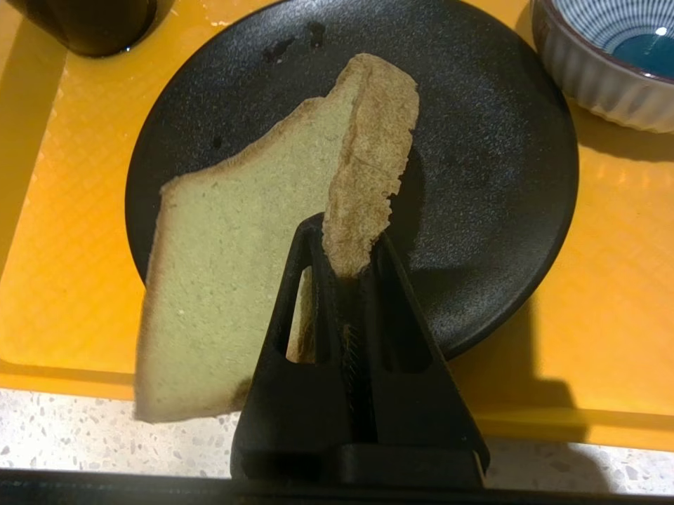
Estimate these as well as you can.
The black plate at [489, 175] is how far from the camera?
18.7cm.
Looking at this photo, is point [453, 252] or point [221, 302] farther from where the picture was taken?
Point [453, 252].
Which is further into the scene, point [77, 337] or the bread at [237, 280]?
Point [77, 337].
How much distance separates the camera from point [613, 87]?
16.3cm.
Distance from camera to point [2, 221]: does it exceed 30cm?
No.
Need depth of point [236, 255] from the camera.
15.5cm.
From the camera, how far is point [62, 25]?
23.3cm.
